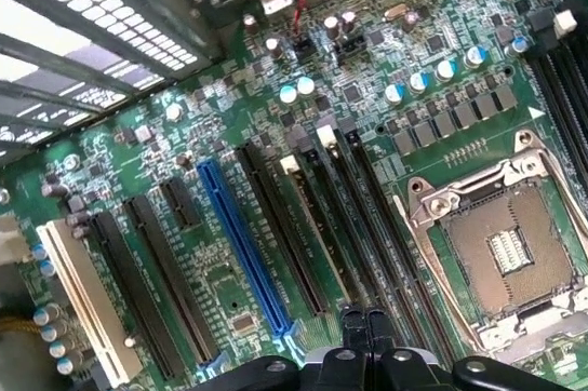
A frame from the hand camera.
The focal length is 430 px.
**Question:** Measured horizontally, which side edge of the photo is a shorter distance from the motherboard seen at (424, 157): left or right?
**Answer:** right

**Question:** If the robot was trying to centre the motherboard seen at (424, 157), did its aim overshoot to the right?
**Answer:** no

